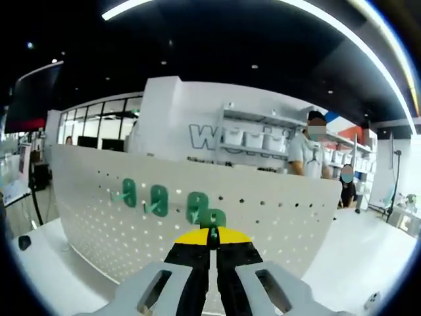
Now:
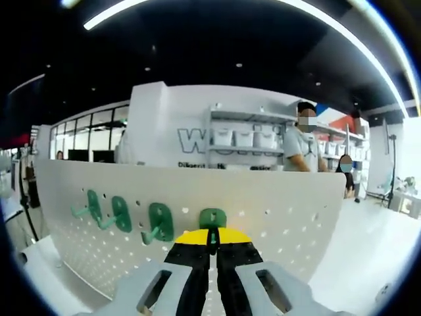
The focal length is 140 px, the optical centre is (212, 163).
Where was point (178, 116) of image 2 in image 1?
[191, 111]
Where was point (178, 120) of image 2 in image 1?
[191, 116]
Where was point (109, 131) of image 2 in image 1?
[120, 120]
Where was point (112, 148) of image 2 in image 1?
[122, 138]
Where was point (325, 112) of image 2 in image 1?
[336, 121]
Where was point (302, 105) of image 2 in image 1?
[312, 113]
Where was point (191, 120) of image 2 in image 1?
[204, 116]
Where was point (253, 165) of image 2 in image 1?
[260, 166]
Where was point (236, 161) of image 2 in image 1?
[244, 161]
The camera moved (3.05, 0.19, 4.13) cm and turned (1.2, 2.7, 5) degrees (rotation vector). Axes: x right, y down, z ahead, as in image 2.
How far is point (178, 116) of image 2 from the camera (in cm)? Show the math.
In image 1: (191, 111)
Lens distortion: small
With the camera's turn undone = (191, 111) rotated by (-1.2, -2.7, -5) degrees = (180, 116)
Parallax in x = 180 - 178 = 2 px, too small to triangulate
Estimated depth: about 256.6 cm
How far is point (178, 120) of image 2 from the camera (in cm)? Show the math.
In image 1: (191, 116)
Lens distortion: small
With the camera's turn undone = (191, 116) rotated by (-1.2, -2.7, -5) degrees = (180, 121)
Parallax in x = 180 - 178 = 2 px, too small to triangulate
Estimated depth: about 257.2 cm
